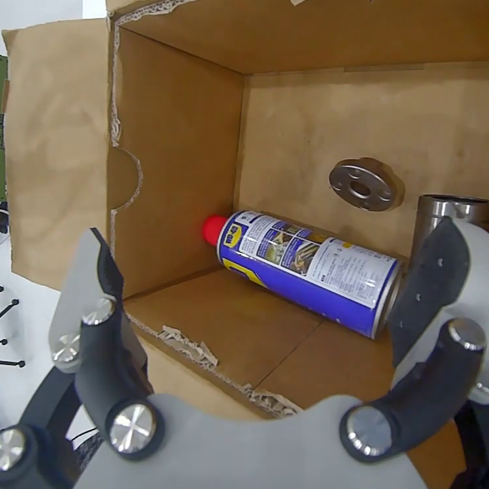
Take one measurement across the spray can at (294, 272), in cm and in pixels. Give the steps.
Actual size ≈ 6.3 cm
Edge pixels: (283, 298), (313, 231)
Size in the image = √((313 - 283)² + (298 - 231)²) = 73 px
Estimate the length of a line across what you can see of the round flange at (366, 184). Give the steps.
Actual size ≈ 4.4 cm
Edge pixels: (358, 207), (377, 159)
Size in the image = √((377 - 358)² + (207 - 159)²) = 52 px
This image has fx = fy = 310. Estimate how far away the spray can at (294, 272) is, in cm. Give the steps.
Distance from the camera = focal length × actual size / size in the image = 310 × 6.3 / 73 = 26.8 cm
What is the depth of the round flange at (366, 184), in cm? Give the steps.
Distance from the camera = focal length × actual size / size in the image = 310 × 4.4 / 52 = 26.2 cm
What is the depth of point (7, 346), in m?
2.638
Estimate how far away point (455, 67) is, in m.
0.225
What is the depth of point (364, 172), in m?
0.247
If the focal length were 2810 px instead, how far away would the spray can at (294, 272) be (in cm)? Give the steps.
Distance from the camera = focal length × actual size / size in the image = 2810 × 6.3 / 73 = 242.5 cm
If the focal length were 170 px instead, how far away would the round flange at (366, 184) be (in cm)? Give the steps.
Distance from the camera = focal length × actual size / size in the image = 170 × 4.4 / 52 = 14.4 cm
